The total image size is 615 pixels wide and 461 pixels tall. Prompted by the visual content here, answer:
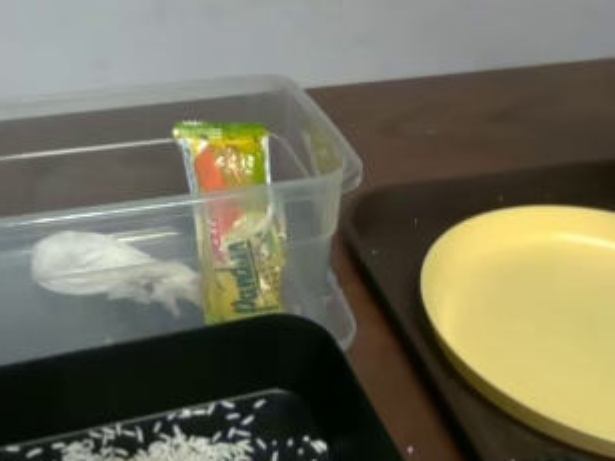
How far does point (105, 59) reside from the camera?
1.804ft

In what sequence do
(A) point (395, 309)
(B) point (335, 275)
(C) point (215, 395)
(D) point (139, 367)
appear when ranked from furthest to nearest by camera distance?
(B) point (335, 275)
(A) point (395, 309)
(C) point (215, 395)
(D) point (139, 367)

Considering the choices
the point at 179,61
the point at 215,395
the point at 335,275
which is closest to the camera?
the point at 215,395

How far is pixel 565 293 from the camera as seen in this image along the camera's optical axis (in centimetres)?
37.8

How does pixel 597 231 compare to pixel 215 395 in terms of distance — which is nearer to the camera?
pixel 215 395

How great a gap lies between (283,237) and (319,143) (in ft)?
0.18

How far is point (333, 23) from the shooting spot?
23.64 inches

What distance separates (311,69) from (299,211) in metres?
0.36

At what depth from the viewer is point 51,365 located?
0.26 meters

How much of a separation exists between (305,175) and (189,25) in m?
0.28

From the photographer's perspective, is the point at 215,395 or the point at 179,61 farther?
the point at 179,61

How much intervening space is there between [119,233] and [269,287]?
79 mm

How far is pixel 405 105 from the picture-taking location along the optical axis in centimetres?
60.1

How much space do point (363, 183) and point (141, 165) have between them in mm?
174

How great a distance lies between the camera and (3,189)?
352 millimetres

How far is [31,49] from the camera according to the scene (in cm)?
52.6

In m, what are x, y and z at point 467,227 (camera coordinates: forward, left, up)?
(0.393, -0.091, 0.001)

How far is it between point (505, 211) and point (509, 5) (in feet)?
1.06

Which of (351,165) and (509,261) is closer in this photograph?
(351,165)

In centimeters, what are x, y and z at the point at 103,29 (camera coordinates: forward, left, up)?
(53.7, 17.3, 17.0)

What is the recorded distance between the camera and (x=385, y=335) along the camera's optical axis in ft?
1.14

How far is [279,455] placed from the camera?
0.28m

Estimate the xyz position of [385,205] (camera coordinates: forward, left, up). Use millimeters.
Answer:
(435, -49, 16)
